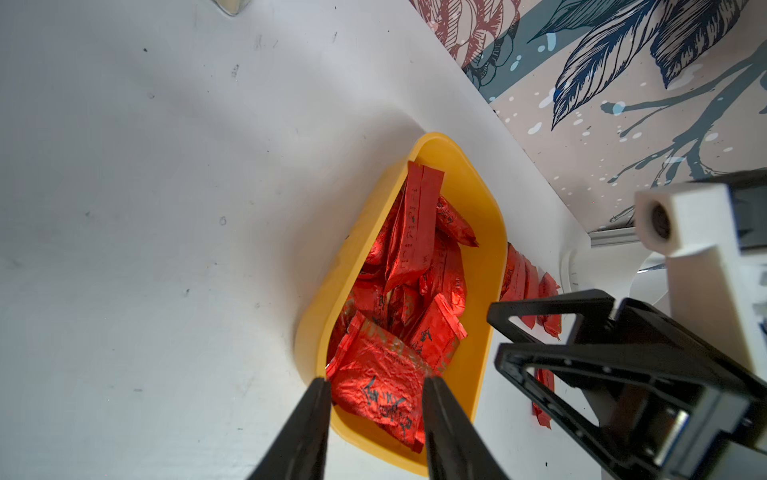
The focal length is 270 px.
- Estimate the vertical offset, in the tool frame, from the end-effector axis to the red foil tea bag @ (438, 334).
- Shift 10.3 centimetres down.
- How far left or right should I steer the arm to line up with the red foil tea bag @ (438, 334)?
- Looks like 5.5 centimetres right.
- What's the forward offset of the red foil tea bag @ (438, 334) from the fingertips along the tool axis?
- Approximately 12.3 centimetres.
